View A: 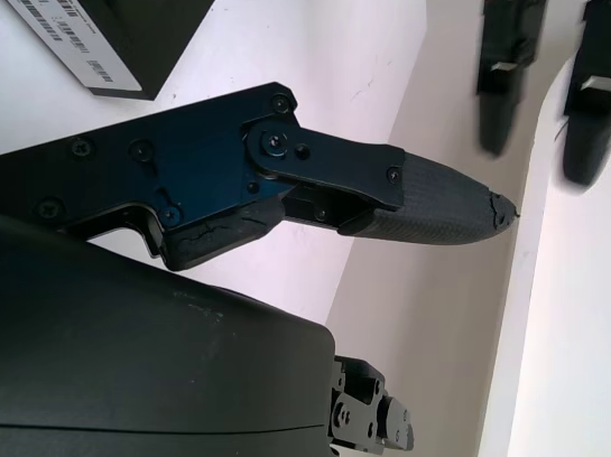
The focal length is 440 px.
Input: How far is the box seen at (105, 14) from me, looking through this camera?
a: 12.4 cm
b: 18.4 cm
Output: b
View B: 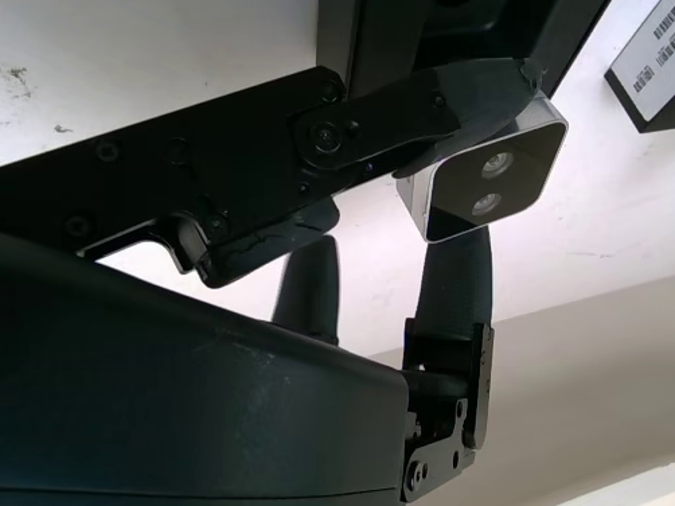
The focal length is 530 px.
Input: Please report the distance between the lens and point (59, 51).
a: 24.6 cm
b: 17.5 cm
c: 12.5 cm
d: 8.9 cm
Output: b
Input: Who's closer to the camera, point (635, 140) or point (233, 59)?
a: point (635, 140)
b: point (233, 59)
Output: b
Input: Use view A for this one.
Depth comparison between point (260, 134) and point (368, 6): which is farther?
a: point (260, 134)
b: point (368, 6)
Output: b
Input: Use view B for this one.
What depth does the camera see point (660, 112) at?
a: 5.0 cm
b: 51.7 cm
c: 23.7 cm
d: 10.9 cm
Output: c
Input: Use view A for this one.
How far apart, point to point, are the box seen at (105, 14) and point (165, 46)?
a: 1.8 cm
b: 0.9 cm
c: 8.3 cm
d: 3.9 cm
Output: d
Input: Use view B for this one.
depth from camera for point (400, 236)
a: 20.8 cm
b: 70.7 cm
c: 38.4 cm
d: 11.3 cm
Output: c
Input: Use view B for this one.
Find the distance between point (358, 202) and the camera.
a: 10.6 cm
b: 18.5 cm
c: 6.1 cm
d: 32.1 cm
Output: d
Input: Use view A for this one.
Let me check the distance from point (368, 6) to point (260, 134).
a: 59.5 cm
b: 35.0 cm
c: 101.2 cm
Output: a
